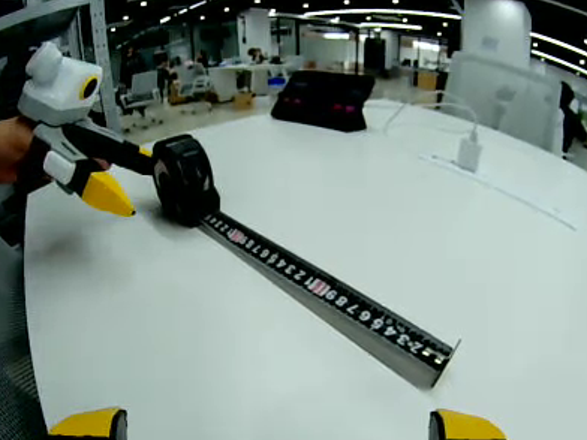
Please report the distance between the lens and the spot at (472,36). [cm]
290 cm
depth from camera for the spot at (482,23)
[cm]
277 cm
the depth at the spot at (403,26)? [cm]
486 cm
